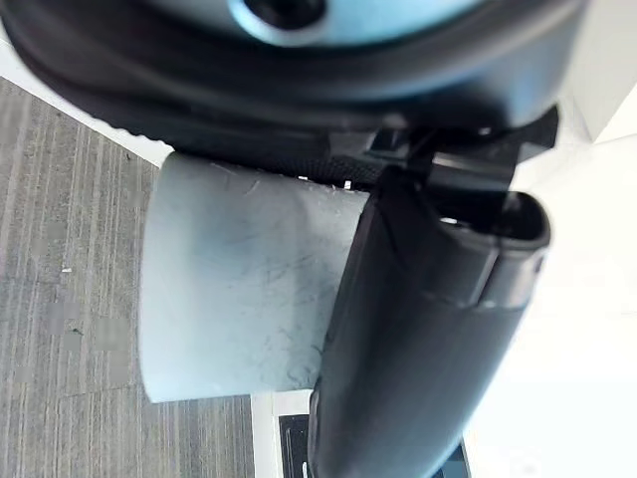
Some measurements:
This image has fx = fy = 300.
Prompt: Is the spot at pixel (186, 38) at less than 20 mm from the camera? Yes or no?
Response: no

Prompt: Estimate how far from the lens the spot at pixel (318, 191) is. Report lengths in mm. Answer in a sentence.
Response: That's 96 mm.

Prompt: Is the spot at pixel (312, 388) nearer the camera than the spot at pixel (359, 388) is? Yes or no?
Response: no

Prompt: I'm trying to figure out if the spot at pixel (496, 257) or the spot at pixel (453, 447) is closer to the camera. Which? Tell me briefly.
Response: The spot at pixel (496, 257), it seems.

